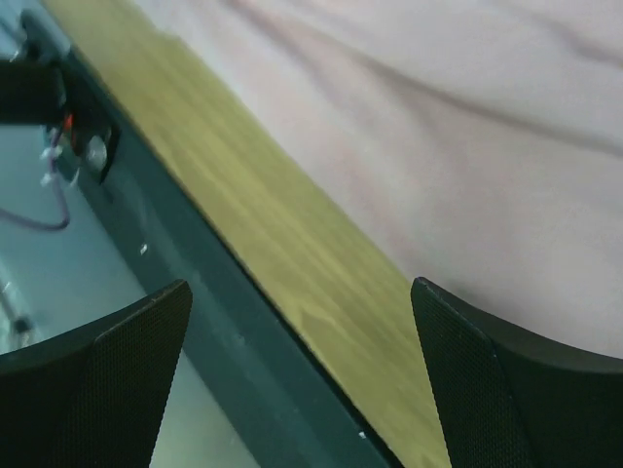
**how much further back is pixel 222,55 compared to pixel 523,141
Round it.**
That's about 8 cm.

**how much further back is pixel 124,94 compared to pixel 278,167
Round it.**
That's about 8 cm.

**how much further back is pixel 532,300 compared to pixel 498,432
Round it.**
That's about 8 cm.

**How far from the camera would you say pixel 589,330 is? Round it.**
That's 15 cm.

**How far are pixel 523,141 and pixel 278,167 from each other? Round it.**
About 13 cm.

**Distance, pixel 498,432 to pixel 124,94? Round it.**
Straight line: 33 cm.

